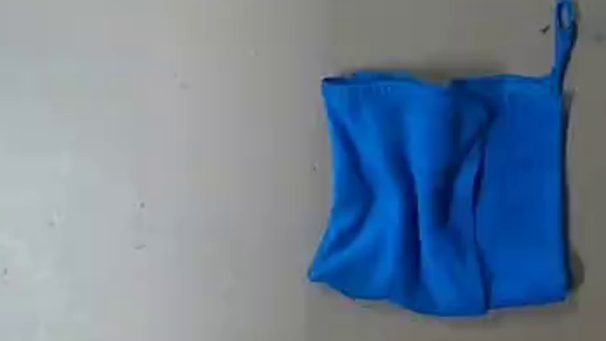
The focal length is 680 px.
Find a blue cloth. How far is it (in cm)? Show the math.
Location: (446, 221)
Endpoints: (333, 152), (564, 159)
Apparent size = sqrt((564 - 333)^2 + (159 - 152)^2) = 231 px
Physical size: about 14.2 cm
Depth = focal length * physical size / apparent size = 680 * 14.2 / 231 = 41.8 cm
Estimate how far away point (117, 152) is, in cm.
43.1
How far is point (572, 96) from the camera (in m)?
0.411
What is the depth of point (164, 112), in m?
0.424
